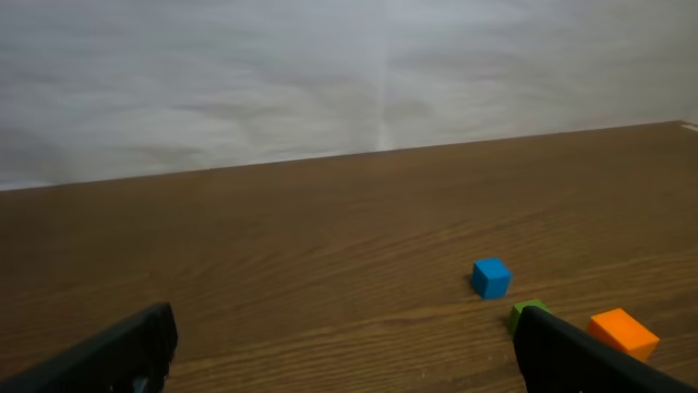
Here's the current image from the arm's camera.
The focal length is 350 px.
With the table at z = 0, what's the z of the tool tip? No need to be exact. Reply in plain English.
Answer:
The tips are 18 centimetres up.
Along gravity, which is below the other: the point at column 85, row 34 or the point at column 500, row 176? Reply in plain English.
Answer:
The point at column 500, row 176 is lower.
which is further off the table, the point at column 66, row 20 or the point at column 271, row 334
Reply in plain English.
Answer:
It's the point at column 66, row 20.
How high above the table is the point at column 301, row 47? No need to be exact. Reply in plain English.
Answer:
It's 19 centimetres up.
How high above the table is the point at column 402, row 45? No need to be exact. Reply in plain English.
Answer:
It's 19 centimetres up.
